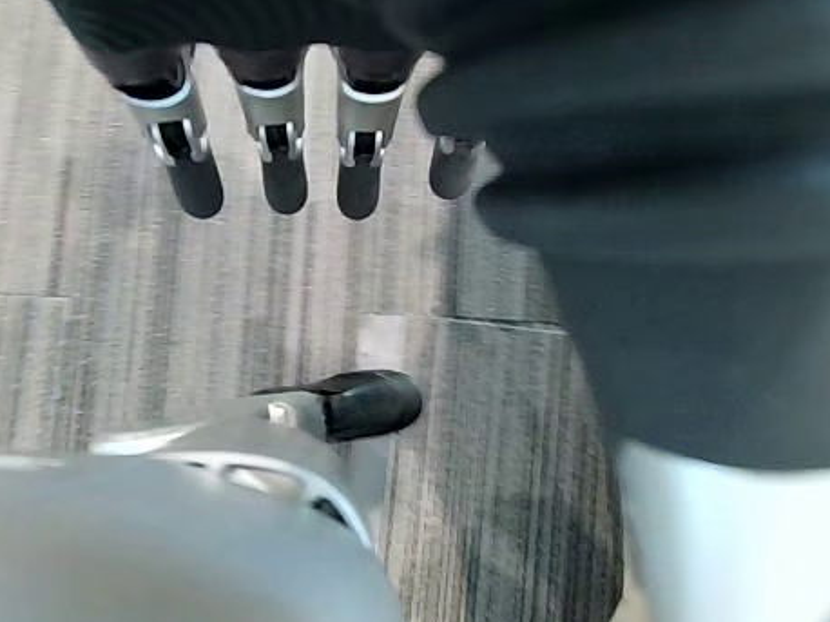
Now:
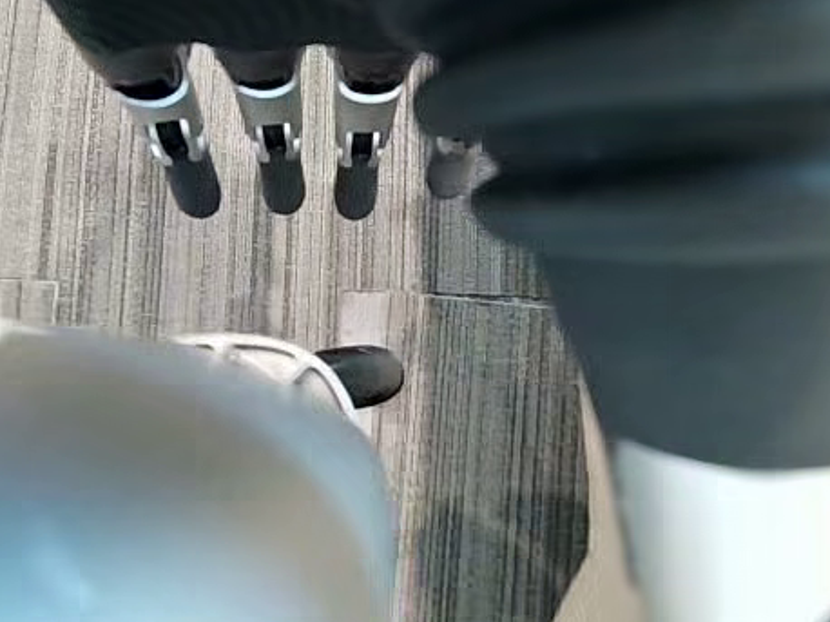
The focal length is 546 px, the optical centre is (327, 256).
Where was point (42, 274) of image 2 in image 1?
[53, 291]
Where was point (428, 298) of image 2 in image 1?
[448, 322]
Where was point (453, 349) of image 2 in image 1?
[473, 374]
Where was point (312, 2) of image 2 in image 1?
on the gripper
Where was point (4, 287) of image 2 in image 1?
[14, 303]
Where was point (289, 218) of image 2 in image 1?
[305, 237]
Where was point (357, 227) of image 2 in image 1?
[377, 249]
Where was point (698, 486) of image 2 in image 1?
on the gripper
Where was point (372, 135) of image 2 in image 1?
on the gripper
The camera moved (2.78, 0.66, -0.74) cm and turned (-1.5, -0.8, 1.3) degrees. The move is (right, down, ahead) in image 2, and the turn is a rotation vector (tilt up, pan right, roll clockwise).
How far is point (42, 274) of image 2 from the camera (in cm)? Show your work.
In image 1: (53, 291)
Lens distortion: small
Corrected for the turn = (53, 291) rotated by (1.5, 0.8, -1.3) degrees = (64, 283)
Shift in x = 64 - 42 = 22 px
Pixels from centre = 64 - 327 = -263 px
Depth = (focal length * move right - pixels from centre * move ahead) / shift = (546 * 2.78 - (-263) * (-0.74)) / 22 = (1517.88 - 194.62) / 22 = 1323.26 / 22 = 60.1 cm
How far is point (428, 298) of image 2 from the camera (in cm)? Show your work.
In image 1: (448, 322)
Lens distortion: small
Corrected for the turn = (448, 322) rotated by (1.5, 0.8, -1.3) degrees = (457, 305)
Shift in x = 457 - 428 = 29 px
Pixels from centre = 457 - 327 = 130 px
Depth = (focal length * move right - pixels from centre * move ahead) / shift = (546 * 2.78 - 130 * (-0.74)) / 29 = (1517.88 - (-96.2)) / 29 = 1614.08 / 29 = 55.7 cm
